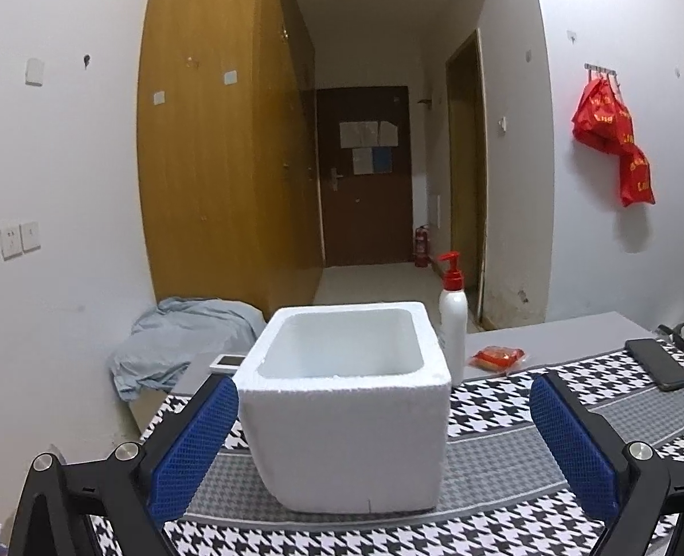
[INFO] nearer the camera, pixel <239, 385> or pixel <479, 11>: pixel <239, 385>
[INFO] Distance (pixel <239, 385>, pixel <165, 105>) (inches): 60.7
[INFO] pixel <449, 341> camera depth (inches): 18.9
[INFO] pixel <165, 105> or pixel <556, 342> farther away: pixel <165, 105>
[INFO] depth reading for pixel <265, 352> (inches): 12.6
